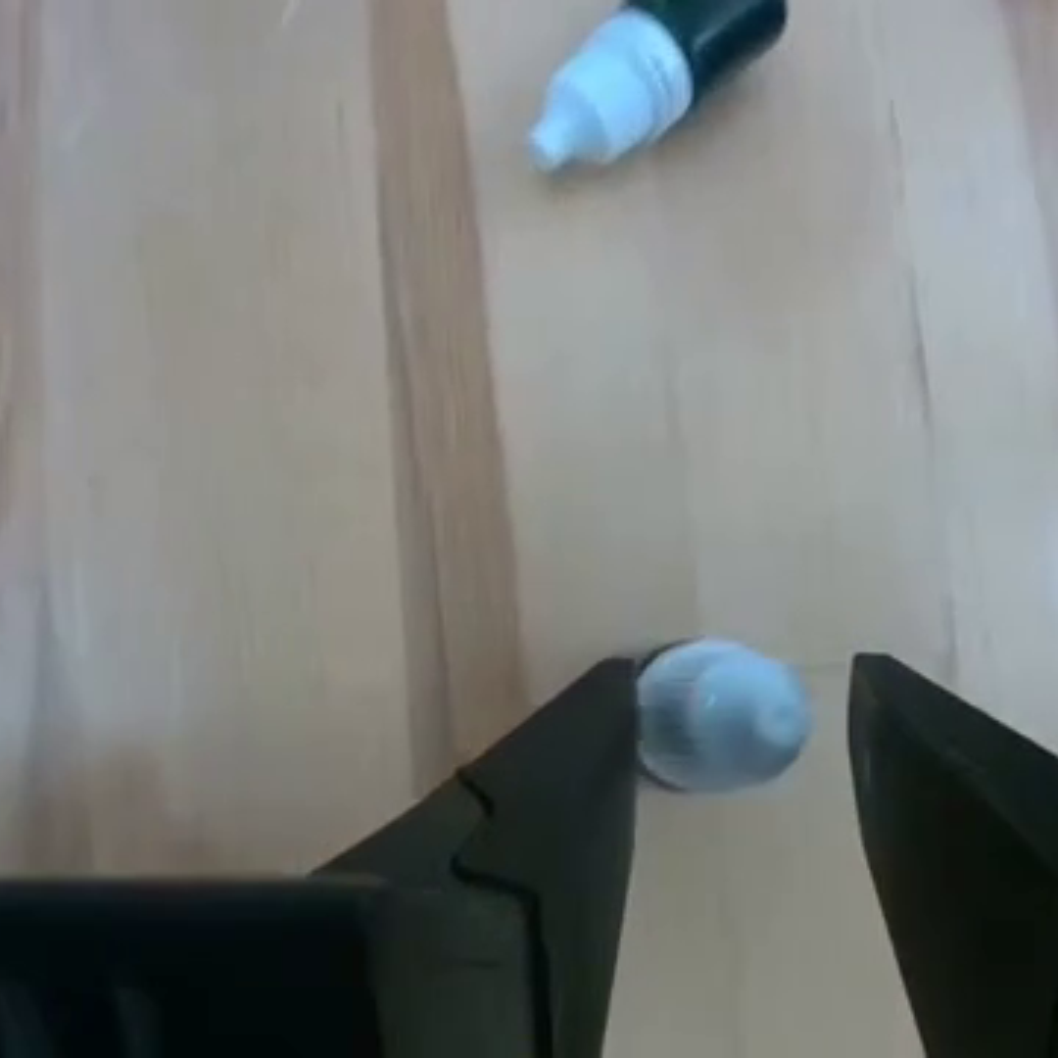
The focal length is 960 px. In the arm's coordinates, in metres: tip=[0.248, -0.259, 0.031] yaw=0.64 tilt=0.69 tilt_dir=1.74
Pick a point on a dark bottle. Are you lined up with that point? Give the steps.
Dark bottle: pixel (656, 69)
Spot straight below the gripper: (752, 703)
Error right in the image ≈ -0.008 m
Error up in the image ≈ 0.093 m
Image right, in the arm's axes = (cos(yaw), sin(yaw)) = (cos(0.64), sin(0.64)) = (0.802, 0.597)
Image up, in the arm's axes = (-sin(yaw), cos(yaw)) = (-0.597, 0.802)
Move = error right × image right + error up × image up = -0.008 × (0.802, 0.597) + 0.093 × (-0.597, 0.802) = (-0.062, 0.070) m
Goal = tip + move = (0.248, -0.259) + (-0.062, 0.070) = (0.186, -0.189) m
Distance to move = √((-0.062)² + 0.070²) = 0.094 m
Lined up (within 0.02 m)? 0.094 ≥ 0.02, so no
